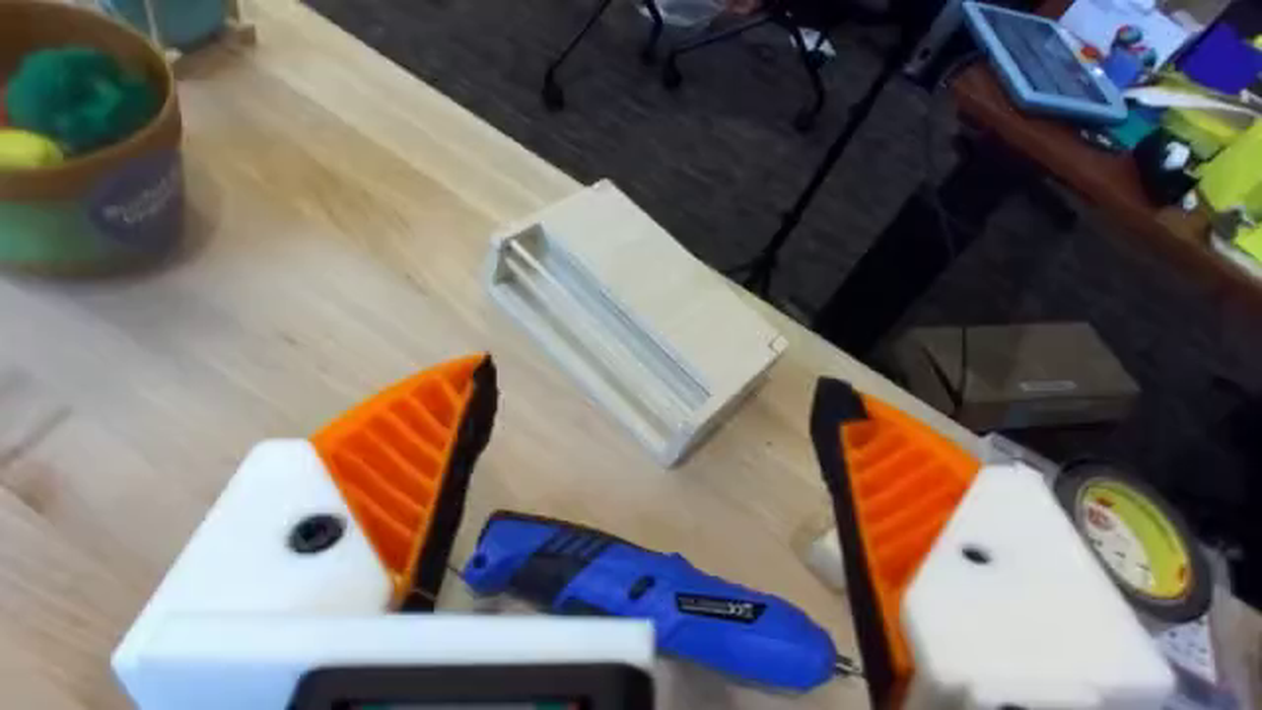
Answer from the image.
sensor-to-blue screwdriver distance ... 37.3 centimetres
true width of the white box ... 12.2 centimetres
true length of the white box ... 18.5 centimetres
